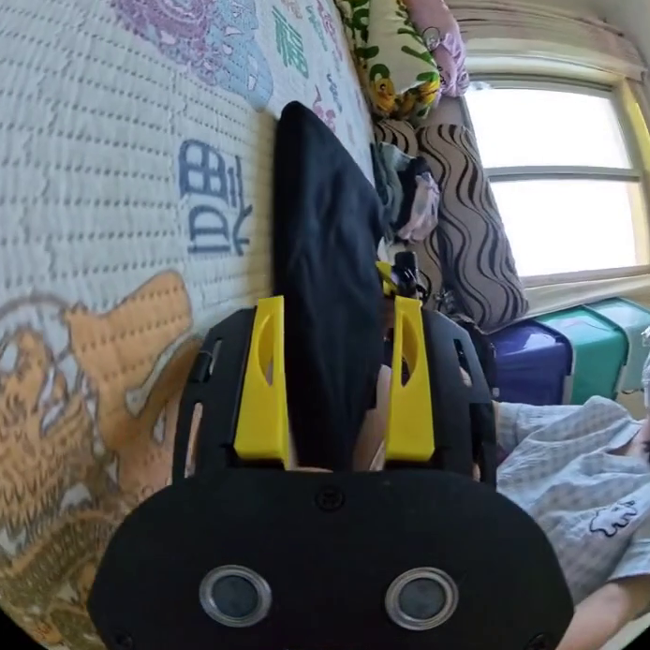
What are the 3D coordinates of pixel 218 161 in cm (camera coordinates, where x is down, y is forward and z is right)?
(-12.9, 17.6, -8.8)

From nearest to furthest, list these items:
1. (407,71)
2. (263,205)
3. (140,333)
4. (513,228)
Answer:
(140,333)
(263,205)
(407,71)
(513,228)

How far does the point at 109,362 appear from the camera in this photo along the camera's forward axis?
10.7 cm

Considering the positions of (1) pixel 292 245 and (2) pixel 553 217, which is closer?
(1) pixel 292 245

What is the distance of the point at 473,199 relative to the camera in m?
1.37

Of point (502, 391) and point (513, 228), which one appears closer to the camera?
point (502, 391)

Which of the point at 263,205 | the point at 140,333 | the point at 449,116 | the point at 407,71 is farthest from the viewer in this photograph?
the point at 449,116

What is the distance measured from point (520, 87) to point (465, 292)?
7.421ft

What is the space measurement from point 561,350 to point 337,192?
144.7 cm

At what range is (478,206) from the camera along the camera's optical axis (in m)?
1.37

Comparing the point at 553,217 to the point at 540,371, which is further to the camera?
the point at 553,217

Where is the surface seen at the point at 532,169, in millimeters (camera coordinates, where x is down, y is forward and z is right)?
(-1339, 1613, 1862)

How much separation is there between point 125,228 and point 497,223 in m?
1.87

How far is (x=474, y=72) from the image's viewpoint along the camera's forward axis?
1.42 metres

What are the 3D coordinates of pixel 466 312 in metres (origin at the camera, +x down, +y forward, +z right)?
(-0.063, 1.524, 0.900)

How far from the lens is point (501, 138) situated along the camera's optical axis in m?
1.65

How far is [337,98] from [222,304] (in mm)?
653

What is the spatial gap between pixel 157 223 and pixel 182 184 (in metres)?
0.04

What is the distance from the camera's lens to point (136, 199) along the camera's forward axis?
0.384ft

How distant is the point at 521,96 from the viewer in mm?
1427

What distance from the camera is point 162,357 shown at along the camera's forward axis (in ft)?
0.47

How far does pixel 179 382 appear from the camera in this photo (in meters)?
0.15

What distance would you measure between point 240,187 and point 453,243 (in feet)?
5.11
